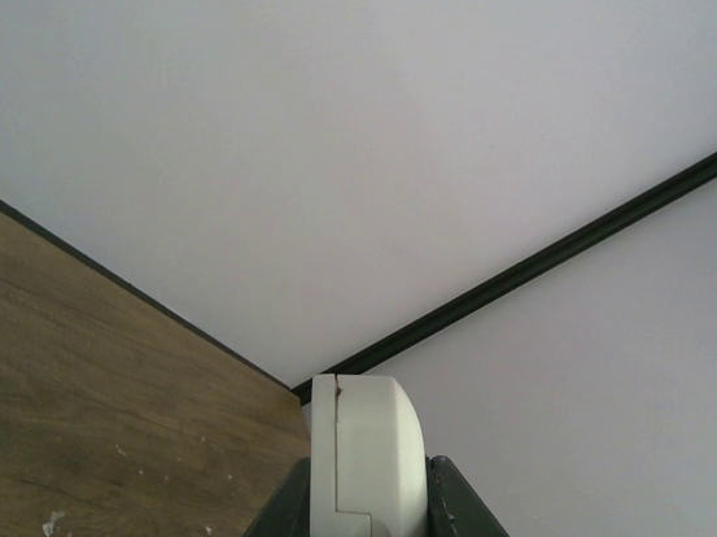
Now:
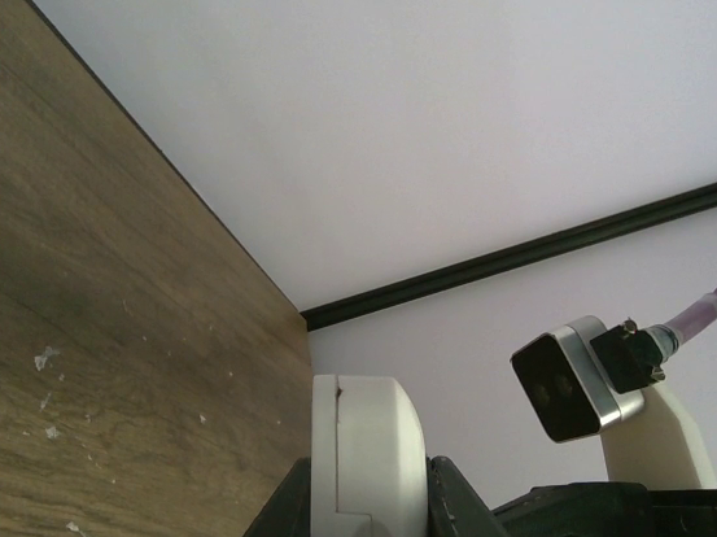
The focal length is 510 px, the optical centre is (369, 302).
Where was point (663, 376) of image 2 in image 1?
moved
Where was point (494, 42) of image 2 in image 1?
[405, 128]
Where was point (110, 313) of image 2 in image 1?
[105, 460]
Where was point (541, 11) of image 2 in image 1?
[439, 95]
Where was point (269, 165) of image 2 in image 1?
[230, 273]
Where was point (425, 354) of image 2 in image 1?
[416, 406]
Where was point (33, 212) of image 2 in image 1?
[21, 393]
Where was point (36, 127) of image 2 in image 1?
[13, 314]
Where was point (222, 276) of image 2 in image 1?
[207, 385]
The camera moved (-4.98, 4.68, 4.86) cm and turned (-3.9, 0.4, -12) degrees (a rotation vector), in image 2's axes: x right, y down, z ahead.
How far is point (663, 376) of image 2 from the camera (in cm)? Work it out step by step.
Match in image 1: it moved, so can't triangulate
Estimated depth ≈ 17.8 cm
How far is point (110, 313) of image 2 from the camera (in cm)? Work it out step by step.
Match in image 1: (105, 460)
Lens distortion: small
Without the rotation = (105, 460) rotated by (3.9, -0.4, 12) degrees = (81, 366)
Parallax in y = 366 − 313 = 53 px
Pixels from centre = 366 − 302 = 64 px
Depth = (focal length × move down − pixels from centre × move ahead) ÷ parallax = (510 × 4.68 − 64 × 4.86) ÷ 53 = (2386.8 − 311.04) ÷ 53 = 2075.76 ÷ 53 = 39.2 cm
